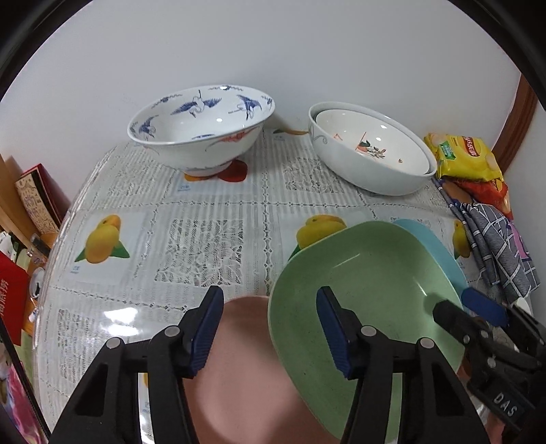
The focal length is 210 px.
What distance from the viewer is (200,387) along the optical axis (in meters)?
0.119

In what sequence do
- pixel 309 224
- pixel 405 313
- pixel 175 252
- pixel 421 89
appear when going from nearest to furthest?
pixel 405 313, pixel 175 252, pixel 309 224, pixel 421 89

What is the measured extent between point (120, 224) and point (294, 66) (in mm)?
328

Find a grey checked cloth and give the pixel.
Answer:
(498, 252)

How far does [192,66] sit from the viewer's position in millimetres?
225

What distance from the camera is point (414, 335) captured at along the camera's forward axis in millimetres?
121

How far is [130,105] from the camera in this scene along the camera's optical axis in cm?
25.0

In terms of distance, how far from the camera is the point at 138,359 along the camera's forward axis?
0.196ft

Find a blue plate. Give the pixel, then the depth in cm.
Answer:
[433, 249], 18.3 cm

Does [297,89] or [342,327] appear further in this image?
[297,89]

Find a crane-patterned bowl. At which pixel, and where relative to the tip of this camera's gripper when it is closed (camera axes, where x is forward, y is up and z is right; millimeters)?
[201,129], offset (143, 196, -102)

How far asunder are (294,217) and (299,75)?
0.236m

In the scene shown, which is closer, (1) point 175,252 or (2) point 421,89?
(1) point 175,252

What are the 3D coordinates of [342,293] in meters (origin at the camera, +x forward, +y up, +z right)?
(0.135, -0.038, 0.050)

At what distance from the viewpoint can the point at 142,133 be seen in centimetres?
20.0

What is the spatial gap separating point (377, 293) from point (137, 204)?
264mm

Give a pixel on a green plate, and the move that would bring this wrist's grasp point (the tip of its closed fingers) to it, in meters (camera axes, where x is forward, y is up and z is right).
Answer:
(361, 283), offset (0.009, 0.002, 0.066)

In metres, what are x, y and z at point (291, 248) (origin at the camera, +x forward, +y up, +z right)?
(0.191, -0.009, 0.020)

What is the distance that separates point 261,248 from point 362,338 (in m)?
0.134

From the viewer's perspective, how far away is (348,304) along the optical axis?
13.2cm

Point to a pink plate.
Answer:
(238, 368)

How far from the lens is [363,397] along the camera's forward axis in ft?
0.143
